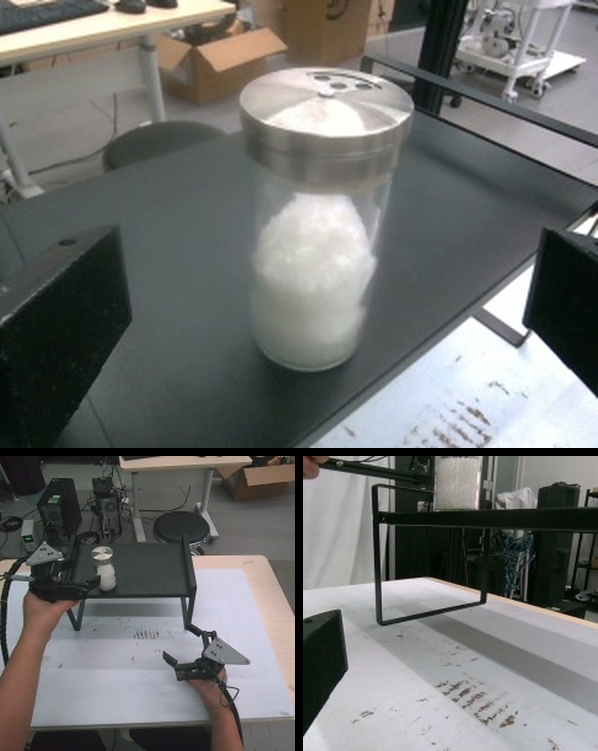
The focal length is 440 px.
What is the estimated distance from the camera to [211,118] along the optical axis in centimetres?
216.3

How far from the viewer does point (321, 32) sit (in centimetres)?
257.4

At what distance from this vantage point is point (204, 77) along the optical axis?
2200 mm

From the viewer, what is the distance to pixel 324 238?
12.6 cm

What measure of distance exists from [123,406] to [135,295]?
0.05 metres

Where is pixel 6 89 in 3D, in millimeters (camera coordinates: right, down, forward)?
(-955, -441, 1377)

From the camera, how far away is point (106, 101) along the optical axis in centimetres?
230.9

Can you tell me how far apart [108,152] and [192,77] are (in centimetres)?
130.1

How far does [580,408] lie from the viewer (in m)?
0.32

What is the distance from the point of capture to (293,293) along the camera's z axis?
0.464 ft

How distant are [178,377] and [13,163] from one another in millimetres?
1617

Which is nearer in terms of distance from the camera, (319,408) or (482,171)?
(319,408)

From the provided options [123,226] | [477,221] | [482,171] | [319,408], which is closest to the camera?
[319,408]

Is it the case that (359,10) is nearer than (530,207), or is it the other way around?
(530,207)

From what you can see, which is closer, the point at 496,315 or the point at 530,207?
the point at 530,207

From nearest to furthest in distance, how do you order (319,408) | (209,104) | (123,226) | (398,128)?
(398,128) → (319,408) → (123,226) → (209,104)

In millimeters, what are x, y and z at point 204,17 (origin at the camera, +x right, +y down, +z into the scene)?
(-288, -632, 1317)

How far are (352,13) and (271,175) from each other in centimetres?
291.0

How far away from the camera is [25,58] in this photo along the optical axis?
1.01 m

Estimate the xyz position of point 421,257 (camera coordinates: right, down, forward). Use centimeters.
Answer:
(6.1, 1.7, 22.2)

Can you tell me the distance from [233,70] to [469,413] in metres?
2.28

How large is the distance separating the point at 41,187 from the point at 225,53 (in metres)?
1.06

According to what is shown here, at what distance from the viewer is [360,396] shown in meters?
0.16
